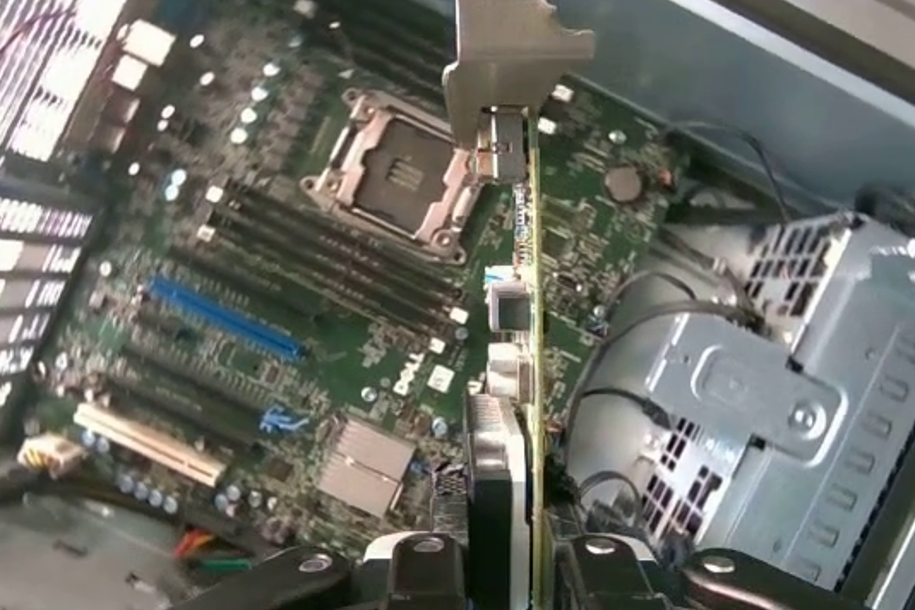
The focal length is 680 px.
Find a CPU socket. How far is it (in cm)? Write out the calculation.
Location: (396, 177)
Opposite edges: (336, 144), (473, 203)
Apparent span = √((473 − 336)² + (203 − 144)²) = 149 px
Physical span ≈ 8.3 cm
Depth = focal length × physical span ÷ apparent span = 680 × 8.3 ÷ 149 = 37.9 cm
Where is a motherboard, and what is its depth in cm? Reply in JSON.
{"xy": [263, 360], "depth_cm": 38.3}
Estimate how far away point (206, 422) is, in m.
0.380
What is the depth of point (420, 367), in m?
0.386
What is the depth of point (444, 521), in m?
0.127
